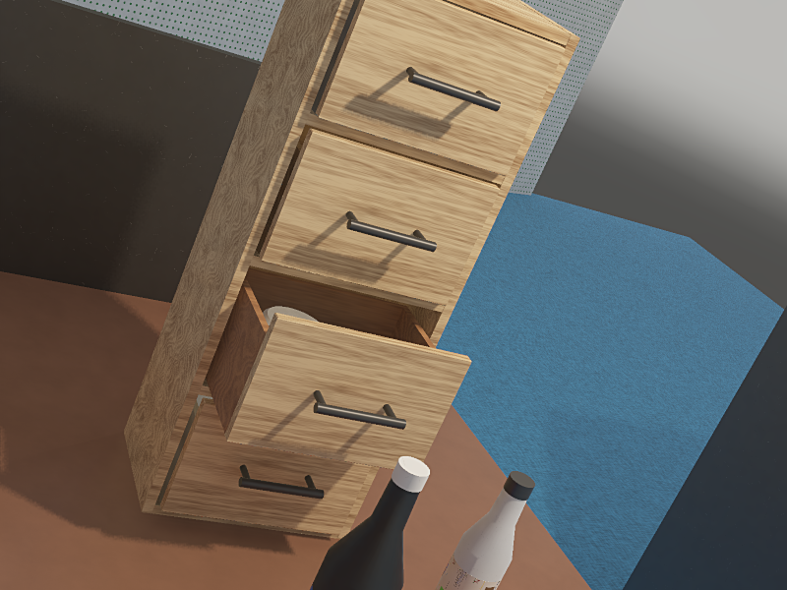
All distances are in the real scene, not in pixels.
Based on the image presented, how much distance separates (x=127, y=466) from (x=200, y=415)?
6.97 inches

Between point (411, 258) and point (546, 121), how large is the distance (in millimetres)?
5161

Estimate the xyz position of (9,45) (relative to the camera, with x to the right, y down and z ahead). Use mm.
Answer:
(-514, -334, 1580)

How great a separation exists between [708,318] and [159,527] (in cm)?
476.3

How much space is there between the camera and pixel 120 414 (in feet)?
4.95

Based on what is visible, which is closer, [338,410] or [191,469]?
[338,410]

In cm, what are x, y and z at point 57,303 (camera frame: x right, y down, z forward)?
(-48.8, 1.2, 171.3)

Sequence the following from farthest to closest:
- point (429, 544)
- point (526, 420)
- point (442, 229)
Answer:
1. point (526, 420)
2. point (429, 544)
3. point (442, 229)

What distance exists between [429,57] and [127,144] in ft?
2.23

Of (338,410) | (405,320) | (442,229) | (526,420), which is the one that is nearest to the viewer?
(338,410)

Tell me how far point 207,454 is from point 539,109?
1.730 feet

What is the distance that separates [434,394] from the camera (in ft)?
4.12

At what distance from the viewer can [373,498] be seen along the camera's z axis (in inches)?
62.03

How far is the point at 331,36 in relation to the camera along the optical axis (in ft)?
3.77

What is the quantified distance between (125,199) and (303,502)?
0.60 metres

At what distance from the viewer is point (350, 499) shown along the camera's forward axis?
1415 millimetres

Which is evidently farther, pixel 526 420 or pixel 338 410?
pixel 526 420

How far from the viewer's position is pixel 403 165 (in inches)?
48.27

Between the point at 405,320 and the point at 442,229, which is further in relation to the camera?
the point at 405,320

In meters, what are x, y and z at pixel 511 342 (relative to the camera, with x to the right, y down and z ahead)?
(0.430, 0.175, 4.318)

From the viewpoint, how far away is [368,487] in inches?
56.29

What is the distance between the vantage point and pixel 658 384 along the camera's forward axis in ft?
14.94

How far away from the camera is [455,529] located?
158.8 centimetres
